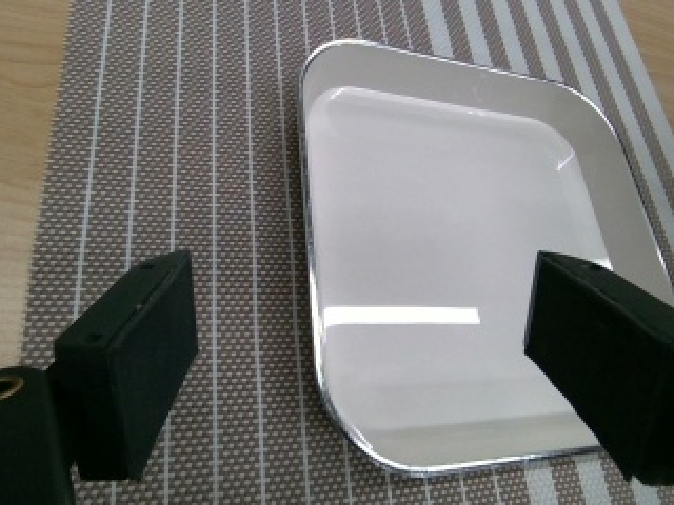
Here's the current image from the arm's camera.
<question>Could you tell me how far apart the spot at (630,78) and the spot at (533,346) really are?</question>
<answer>The vector from the spot at (630,78) to the spot at (533,346) has a length of 24.4 cm.</answer>
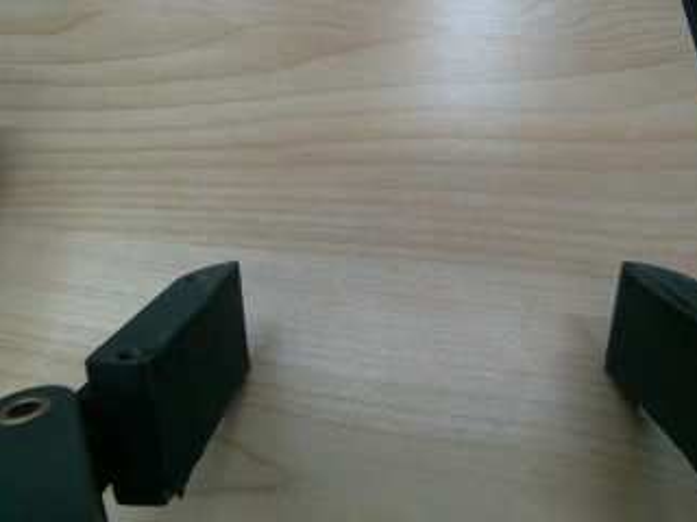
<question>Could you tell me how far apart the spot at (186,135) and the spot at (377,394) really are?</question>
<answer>The vector from the spot at (186,135) to the spot at (377,394) has a length of 9.1 cm.</answer>
